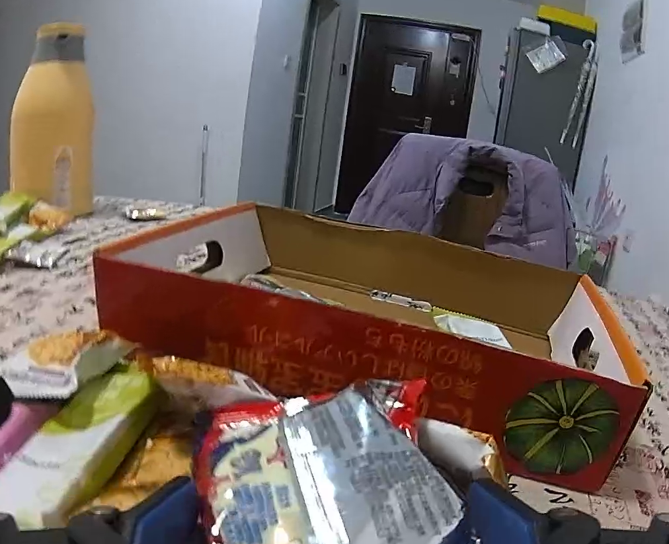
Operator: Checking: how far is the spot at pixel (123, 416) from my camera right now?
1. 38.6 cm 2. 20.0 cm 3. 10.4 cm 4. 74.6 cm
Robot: 2
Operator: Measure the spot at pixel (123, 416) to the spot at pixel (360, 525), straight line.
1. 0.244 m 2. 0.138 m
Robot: 2
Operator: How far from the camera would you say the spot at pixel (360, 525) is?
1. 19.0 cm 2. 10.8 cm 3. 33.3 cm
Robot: 2
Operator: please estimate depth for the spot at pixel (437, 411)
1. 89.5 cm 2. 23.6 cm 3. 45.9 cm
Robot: 2
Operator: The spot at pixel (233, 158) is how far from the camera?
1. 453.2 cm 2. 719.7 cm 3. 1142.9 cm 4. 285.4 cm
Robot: 4
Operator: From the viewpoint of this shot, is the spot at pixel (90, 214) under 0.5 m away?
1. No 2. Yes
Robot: 1
